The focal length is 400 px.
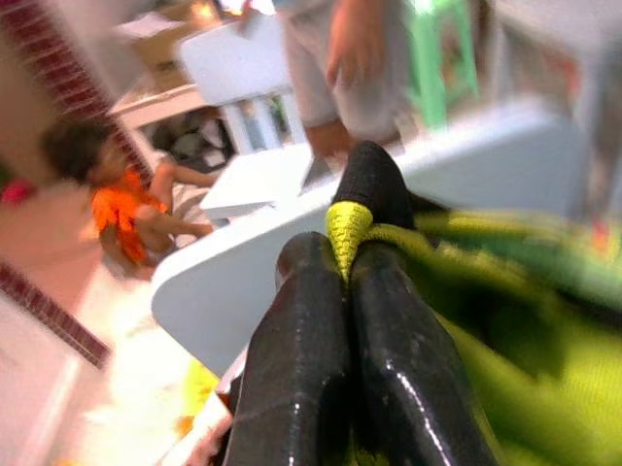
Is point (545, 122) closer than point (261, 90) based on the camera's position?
Yes

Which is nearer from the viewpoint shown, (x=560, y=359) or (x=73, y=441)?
(x=560, y=359)

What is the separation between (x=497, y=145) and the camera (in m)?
0.28

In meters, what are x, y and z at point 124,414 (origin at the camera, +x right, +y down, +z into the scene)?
(-0.461, 0.444, 0.955)

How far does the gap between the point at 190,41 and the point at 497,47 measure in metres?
0.89

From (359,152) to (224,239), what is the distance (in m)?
0.20

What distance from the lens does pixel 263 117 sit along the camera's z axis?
1.06m

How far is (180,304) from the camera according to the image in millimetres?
298

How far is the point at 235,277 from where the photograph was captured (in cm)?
29.5

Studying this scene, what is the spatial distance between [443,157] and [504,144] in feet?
0.15

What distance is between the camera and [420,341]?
0.194 ft

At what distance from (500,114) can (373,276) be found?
0.890 ft

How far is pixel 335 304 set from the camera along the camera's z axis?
0.07 metres

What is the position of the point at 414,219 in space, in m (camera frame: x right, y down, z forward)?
(0.028, -0.003, 0.111)

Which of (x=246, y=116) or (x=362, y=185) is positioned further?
(x=246, y=116)

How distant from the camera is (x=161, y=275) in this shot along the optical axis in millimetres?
295

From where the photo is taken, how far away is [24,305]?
91.5 cm

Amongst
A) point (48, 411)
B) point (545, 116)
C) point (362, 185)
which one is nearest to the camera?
point (362, 185)

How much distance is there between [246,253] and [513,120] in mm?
215

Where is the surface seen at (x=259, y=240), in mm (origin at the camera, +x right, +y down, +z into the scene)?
(-40, 6, 286)

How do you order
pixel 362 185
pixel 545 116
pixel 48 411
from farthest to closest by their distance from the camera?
pixel 48 411, pixel 545 116, pixel 362 185

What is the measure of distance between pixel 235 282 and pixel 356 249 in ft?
0.74

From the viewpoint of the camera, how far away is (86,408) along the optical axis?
0.99 meters
